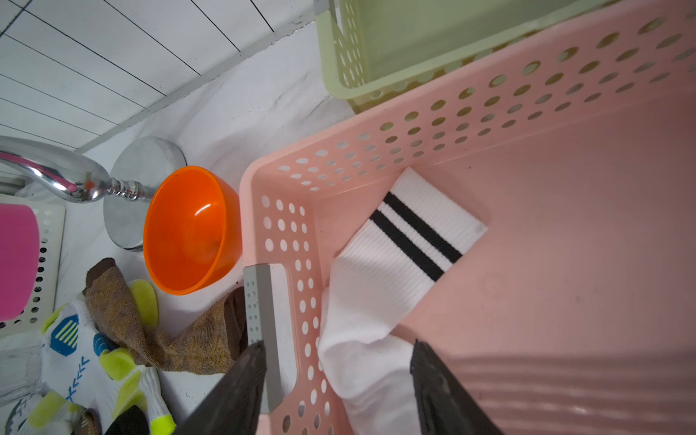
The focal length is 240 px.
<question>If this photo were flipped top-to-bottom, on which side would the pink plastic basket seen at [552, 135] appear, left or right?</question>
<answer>Right.</answer>
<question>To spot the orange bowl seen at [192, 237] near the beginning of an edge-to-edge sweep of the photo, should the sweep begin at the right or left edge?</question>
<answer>Left.</answer>
